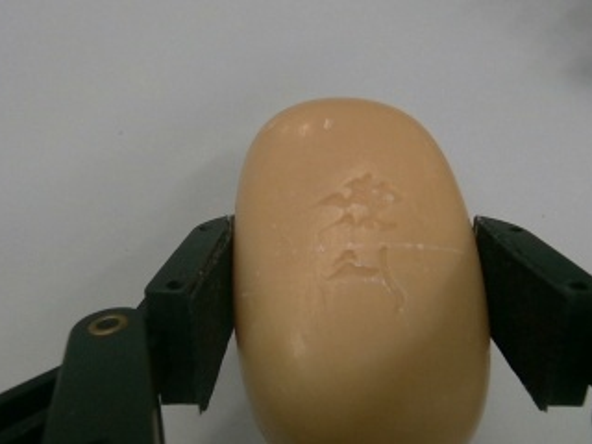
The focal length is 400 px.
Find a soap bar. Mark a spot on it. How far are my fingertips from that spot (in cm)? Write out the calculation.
Where the fingertips would meet: at (347, 248), depth ≈ 11.4 cm
Soap bar: at (359, 306), depth ≈ 7.6 cm
Forward = object depth - fingertip depth = 7.6 - 11.4 = -3.8 cm
Right of the fingertips ≈ -0.1 cm
Down from the fingertips ≈ 0.8 cm
Straight-line distance = sqrt(forward^2 + right^2 + down^2) = sqrt((-3.8)^2 + (-0.1)^2 + 0.8^2) = 3.9 cm
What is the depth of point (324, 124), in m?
0.095
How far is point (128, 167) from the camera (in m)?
0.153
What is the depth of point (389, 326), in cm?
7.5
